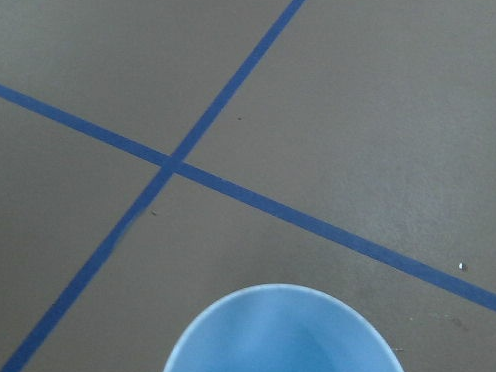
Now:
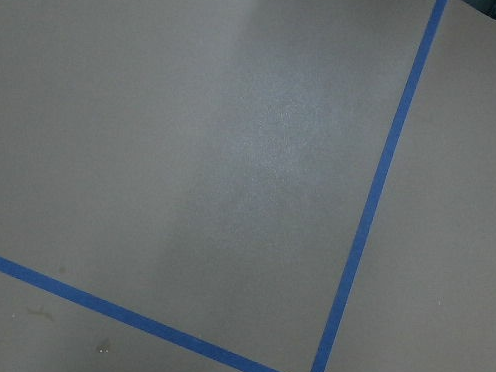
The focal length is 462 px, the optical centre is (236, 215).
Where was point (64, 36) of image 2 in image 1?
[377, 17]
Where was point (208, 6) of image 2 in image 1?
out of view
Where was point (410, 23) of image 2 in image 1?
out of view
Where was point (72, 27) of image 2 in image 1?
[383, 11]
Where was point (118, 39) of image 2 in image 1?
[435, 20]
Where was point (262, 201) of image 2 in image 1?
out of view
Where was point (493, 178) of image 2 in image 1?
out of view
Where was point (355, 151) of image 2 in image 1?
out of view
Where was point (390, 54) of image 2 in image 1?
out of view
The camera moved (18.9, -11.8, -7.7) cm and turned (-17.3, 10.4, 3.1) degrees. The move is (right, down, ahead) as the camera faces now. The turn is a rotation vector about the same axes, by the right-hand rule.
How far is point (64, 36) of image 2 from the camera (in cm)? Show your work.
In image 1: (377, 17)
Lens distortion: small
Without the rotation = (377, 17) rotated by (17.3, -10.4, -3.1) degrees = (291, -173)
Parallax in x = 291 - 64 = 227 px
Pixels from centre = 291 - 236 = 55 px
Depth = (focal length * move right - pixels from centre * move ahead) / parallax = (462 * 18.9 - 55 * (-7.7)) / 227 = (8731.8 - (-423.5)) / 227 = 9155.3 / 227 = 40.3 cm
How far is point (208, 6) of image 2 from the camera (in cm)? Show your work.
In image 1: out of view, so can't triangulate
Depth by eye ≈ 43.0 cm
